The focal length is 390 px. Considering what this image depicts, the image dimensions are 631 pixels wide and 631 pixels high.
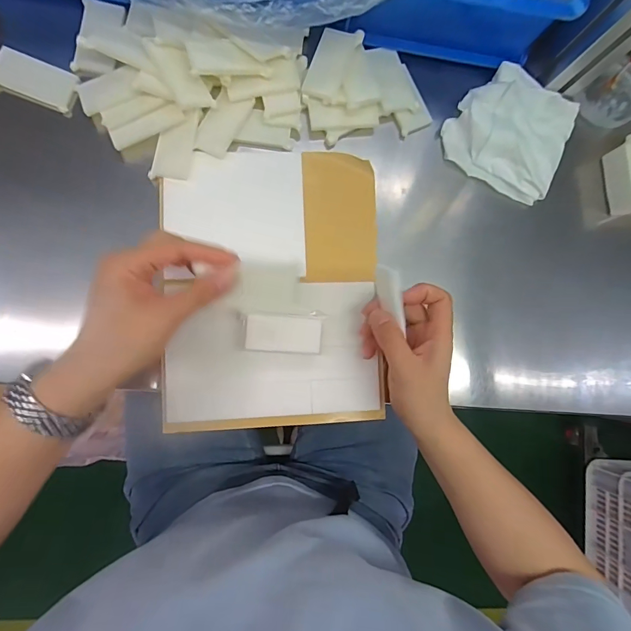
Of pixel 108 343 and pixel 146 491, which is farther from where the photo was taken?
pixel 146 491

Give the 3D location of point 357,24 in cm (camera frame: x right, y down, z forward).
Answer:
(4.3, -29.3, 39.4)

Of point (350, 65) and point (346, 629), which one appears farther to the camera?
point (350, 65)

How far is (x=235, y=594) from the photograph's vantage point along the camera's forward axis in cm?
24.0

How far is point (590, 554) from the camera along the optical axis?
3.214 ft

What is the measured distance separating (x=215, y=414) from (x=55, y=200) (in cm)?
26.4

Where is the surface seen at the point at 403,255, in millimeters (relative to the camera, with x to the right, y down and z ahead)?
(180, -122, 803)

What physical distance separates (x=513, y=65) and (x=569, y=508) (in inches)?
45.20

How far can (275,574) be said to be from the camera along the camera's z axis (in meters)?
0.259

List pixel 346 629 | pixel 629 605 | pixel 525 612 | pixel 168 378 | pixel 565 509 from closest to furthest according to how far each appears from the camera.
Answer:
pixel 346 629 < pixel 525 612 < pixel 168 378 < pixel 629 605 < pixel 565 509

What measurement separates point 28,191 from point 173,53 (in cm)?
19.3

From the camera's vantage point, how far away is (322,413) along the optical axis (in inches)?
15.24

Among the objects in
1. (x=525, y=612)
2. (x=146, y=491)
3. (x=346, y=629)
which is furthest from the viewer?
(x=146, y=491)

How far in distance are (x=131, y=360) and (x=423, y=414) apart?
0.235 meters

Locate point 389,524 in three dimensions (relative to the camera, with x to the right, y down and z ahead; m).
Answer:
(0.103, 0.289, 0.542)

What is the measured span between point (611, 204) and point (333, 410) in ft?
1.295

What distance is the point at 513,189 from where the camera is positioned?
43.1cm

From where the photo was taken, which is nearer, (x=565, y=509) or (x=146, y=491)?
(x=146, y=491)

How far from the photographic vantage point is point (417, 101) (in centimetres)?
41.9

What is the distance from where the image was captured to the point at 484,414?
1535mm

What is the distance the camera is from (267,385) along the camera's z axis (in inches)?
15.71

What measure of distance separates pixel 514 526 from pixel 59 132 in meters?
0.567

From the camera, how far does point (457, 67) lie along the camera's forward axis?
45.8 cm
